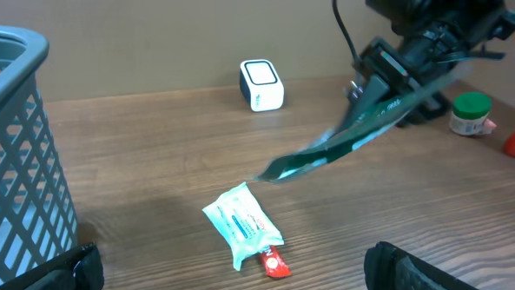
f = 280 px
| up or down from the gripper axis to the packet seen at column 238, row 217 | Down. |
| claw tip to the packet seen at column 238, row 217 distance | 12.7 in. |
